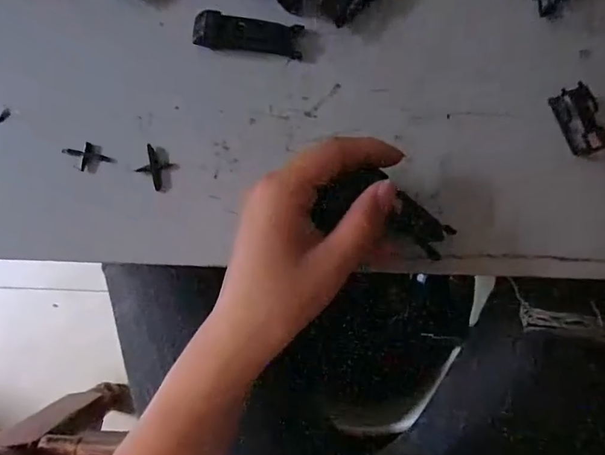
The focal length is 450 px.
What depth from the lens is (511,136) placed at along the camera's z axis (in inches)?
10.83

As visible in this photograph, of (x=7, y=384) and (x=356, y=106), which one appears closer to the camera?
(x=356, y=106)

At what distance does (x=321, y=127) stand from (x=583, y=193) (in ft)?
0.512

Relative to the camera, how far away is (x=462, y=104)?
0.918ft

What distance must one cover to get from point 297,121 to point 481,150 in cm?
11.5

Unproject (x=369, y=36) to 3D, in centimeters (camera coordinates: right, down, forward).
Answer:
(4.2, -11.9, 28.2)

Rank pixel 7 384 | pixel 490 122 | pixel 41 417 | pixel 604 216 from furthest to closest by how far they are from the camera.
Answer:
pixel 7 384 > pixel 41 417 > pixel 490 122 > pixel 604 216

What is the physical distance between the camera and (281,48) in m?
0.278

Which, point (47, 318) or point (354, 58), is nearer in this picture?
point (354, 58)

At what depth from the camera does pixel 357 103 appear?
279 millimetres

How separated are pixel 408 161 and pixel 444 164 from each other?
0.022 metres

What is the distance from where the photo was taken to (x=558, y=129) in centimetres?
26.8

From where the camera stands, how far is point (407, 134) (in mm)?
279

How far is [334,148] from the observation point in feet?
0.736

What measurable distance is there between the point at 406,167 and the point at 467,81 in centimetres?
6.6

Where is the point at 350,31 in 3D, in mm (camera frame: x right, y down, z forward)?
(30, -122, 281)

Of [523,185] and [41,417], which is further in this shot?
[41,417]

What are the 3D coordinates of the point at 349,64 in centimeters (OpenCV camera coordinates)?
(2.9, -10.1, 28.0)

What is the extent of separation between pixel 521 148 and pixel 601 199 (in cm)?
5.2

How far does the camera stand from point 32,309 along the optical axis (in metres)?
0.956

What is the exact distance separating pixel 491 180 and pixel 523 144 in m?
0.029

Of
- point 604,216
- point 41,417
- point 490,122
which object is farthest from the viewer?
point 41,417

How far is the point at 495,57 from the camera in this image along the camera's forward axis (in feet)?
0.916
